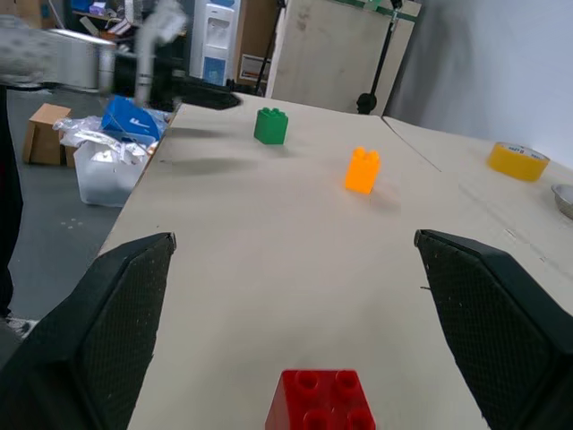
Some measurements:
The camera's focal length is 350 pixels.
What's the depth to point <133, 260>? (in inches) 3.0
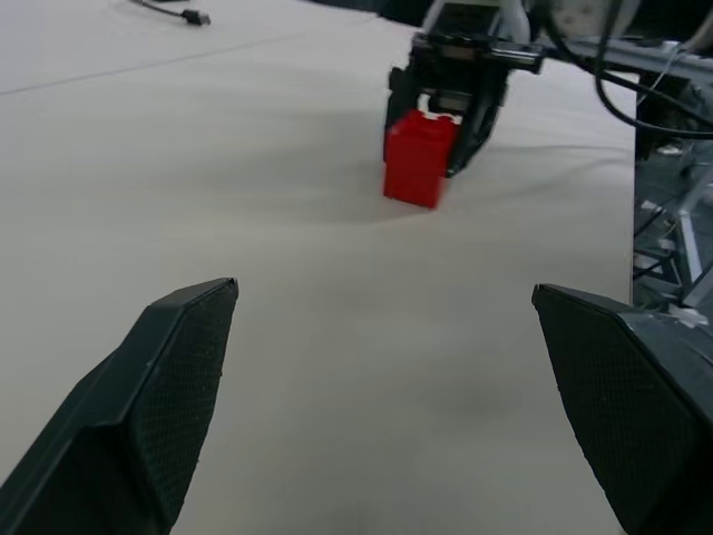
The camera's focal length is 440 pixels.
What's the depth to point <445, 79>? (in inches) 10.2
